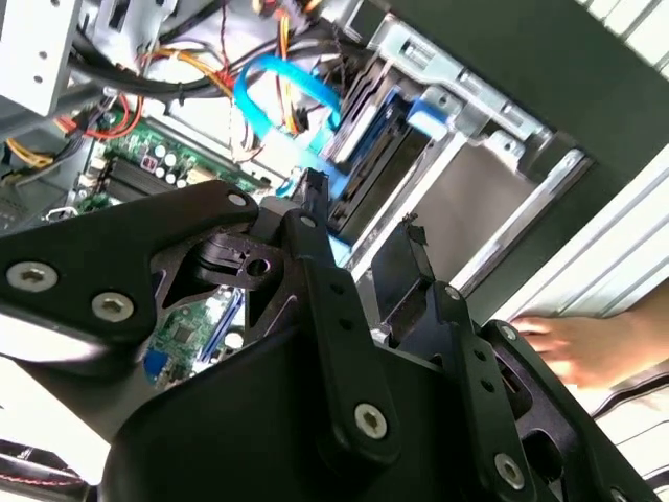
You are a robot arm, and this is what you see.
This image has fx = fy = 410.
[INFO] farther one between the spot at column 416, row 411 and the spot at column 440, row 315: The spot at column 440, row 315.
[INFO] distance camera to the spot at column 261, row 234: 11.2 cm.
[INFO] distance camera to the spot at column 79, row 162: 33.6 cm.
[INFO] the spot at column 145, row 217 depth estimate: 8.6 cm.
[INFO] the spot at column 619, row 297 or the spot at column 401, row 357 in front: The spot at column 401, row 357.
